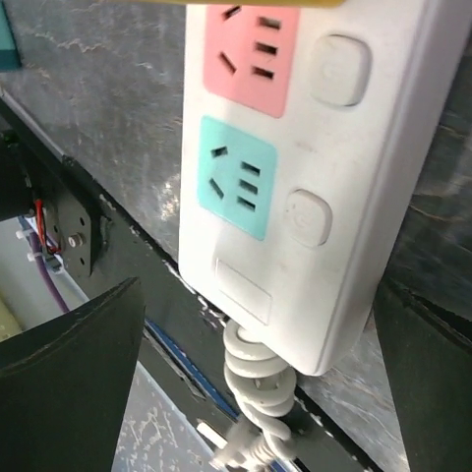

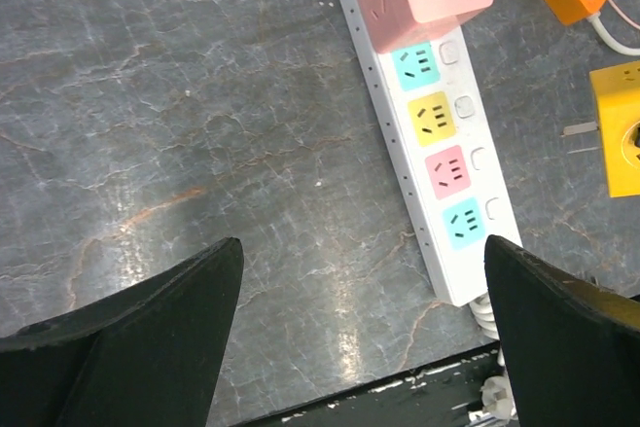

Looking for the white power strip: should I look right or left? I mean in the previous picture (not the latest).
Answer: Right.
